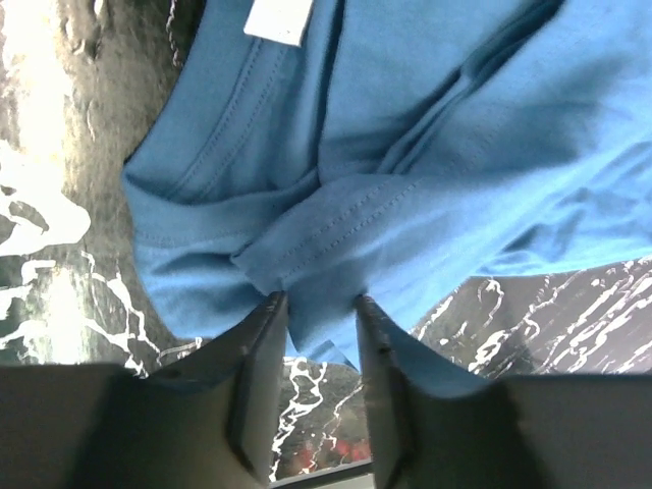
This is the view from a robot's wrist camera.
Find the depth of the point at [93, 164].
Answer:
127 mm or so.
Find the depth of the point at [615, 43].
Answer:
131 mm or so.
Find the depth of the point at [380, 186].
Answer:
143 mm or so.
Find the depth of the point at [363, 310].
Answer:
125 mm or so.
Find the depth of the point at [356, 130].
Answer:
143 mm or so.
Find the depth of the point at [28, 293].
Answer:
150 mm or so.
